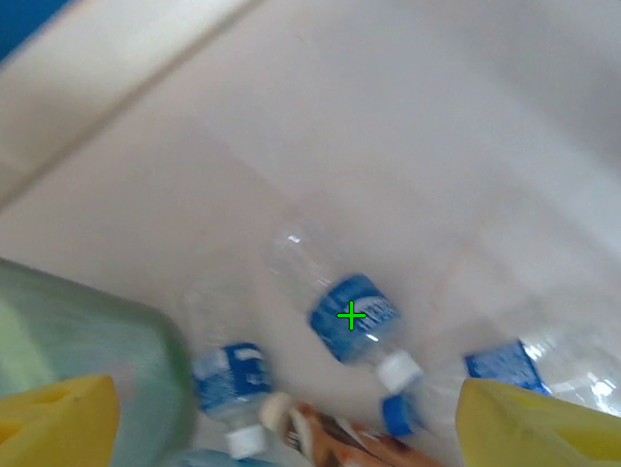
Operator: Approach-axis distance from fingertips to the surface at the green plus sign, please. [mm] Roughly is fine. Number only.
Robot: 206
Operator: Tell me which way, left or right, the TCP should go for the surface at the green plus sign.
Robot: right
